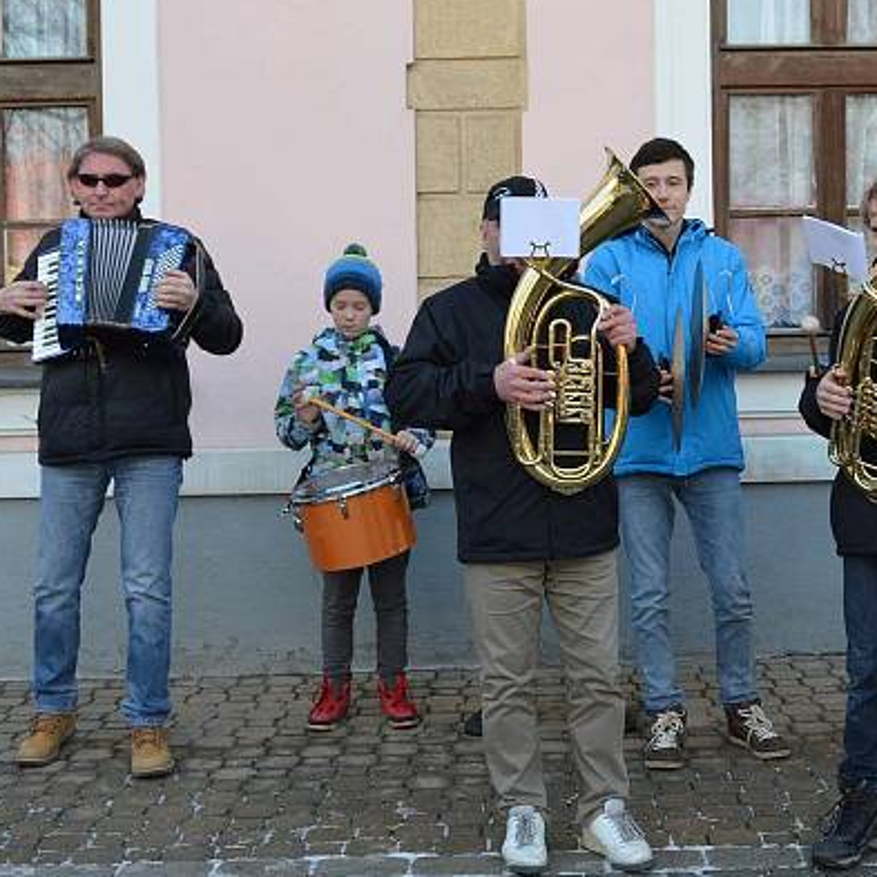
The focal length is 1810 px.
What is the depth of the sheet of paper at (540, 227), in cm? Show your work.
Endpoints: (498, 229), (580, 229)
Actual size ≈ 21.8 cm
Apparent size = 580 − 498 = 82 px
Depth = focal length × actual size / apparent size = 1810 × 21.8 / 82 = 481.2 cm
